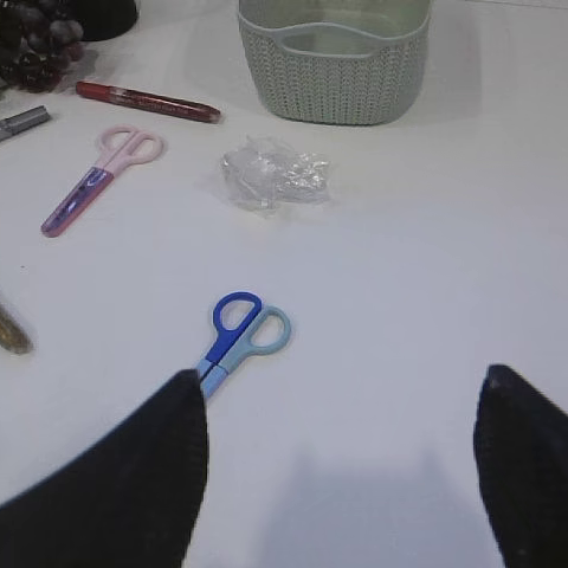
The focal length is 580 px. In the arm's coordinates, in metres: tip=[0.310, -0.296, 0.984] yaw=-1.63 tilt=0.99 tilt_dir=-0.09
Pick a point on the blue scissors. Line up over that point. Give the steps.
Blue scissors: at (243, 331)
Where the gripper would land: (314, 532)
Gap right in the image ~ -0.046 m
Gap up in the image ~ 0.119 m
Image right, in the arm's axes = (cos(yaw), sin(yaw)) = (cos(-1.63), sin(-1.63)) = (-0.059, -0.998)
Image up, in the arm's axes = (-sin(yaw), cos(yaw)) = (0.998, -0.059)
Move = gap right * image right + gap up * image up = -0.046 * (-0.059, -0.998) + 0.119 * (0.998, -0.059) = (0.121, 0.039) m
New position = tip + move = (0.310, -0.296) + (0.121, 0.039) = (0.431, -0.257) m
Distance to move = sqrt(0.121**2 + 0.039**2) = 0.127 m
Lined up before moving (within 0.02 m)? 0.127 >= 0.02, so no
